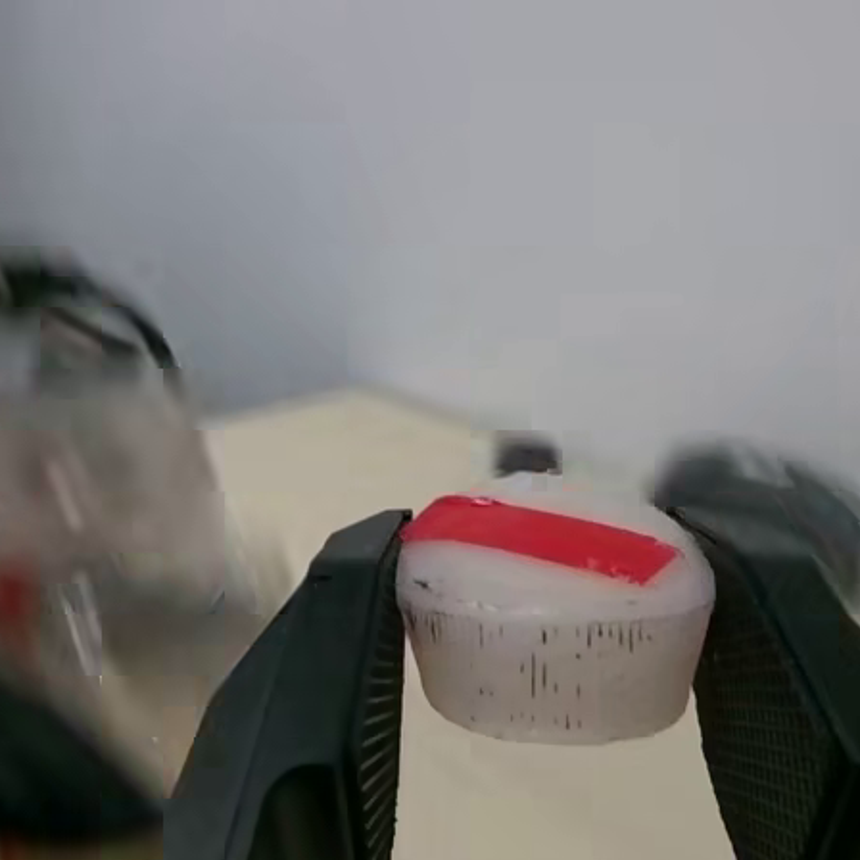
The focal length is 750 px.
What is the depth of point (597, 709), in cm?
7.9
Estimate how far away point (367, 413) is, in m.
0.913
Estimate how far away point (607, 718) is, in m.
0.079
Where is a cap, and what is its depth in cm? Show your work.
Location: (555, 615)
Edge pixels: (398, 571), (699, 650)
Size in the image = √((699 − 398)² + (650 − 571)²) = 311 px
Physical size ≈ 3.2 cm
Depth = focal length × physical size ÷ size in the image = 750 × 3.2 ÷ 311 = 7.7 cm
